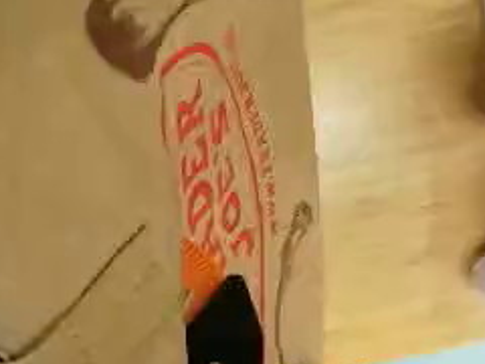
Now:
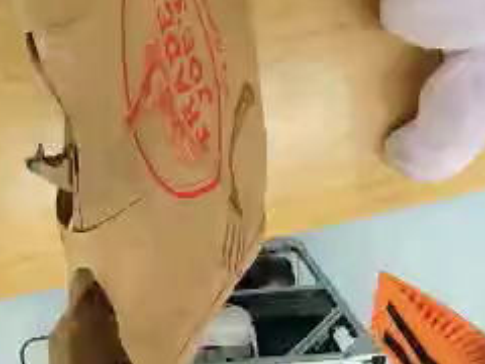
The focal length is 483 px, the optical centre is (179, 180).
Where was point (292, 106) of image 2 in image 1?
[355, 217]
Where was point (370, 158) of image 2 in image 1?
[453, 282]
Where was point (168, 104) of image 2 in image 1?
hidden
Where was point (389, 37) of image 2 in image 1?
out of view
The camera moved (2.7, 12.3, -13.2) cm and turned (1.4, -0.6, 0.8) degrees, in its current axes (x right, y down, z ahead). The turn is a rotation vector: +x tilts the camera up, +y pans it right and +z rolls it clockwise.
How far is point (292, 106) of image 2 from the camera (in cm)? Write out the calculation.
Same point in image 1: (355, 217)
Lens distortion: small
Corrected for the turn = (355, 217) rotated by (-1.4, 0.6, -0.8) degrees = (362, 227)
Shift in y = 227 − 106 = 121 px
Pixels from centre = 227 − 180 = 47 px
Depth = (focal length × move down − pixels from centre × move ahead) / shift = (483 × 12.3 − 47 × (-13.2)) / 121 = (5940.9 − (-620.4)) / 121 = 6561.3 / 121 = 54.2 cm
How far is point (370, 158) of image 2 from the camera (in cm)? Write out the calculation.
Same point in image 1: (453, 282)
Lens distortion: small
Corrected for the turn = (453, 282) rotated by (-1.4, 0.6, -0.8) degrees = (463, 291)
Shift in y = 291 − 158 = 133 px
Pixels from centre = 291 − 180 = 111 px
Depth = (focal length × move down − pixels from centre × move ahead) / shift = (483 × 12.3 − 111 × (-13.2)) / 133 = (5940.9 − (-1465.2)) / 133 = 7406.1 / 133 = 55.7 cm
